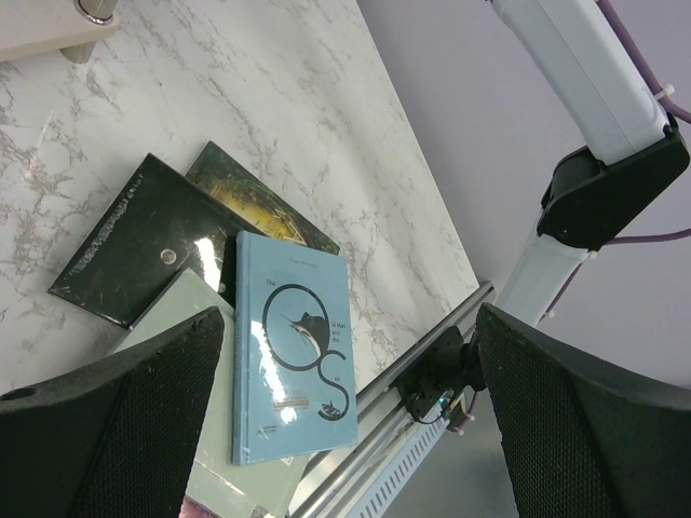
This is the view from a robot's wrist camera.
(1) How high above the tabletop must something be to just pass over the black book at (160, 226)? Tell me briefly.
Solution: Its top is 43 mm up.
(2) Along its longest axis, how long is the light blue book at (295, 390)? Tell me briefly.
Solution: 211 mm end to end.
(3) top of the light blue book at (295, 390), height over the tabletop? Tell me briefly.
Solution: Its top is 62 mm up.
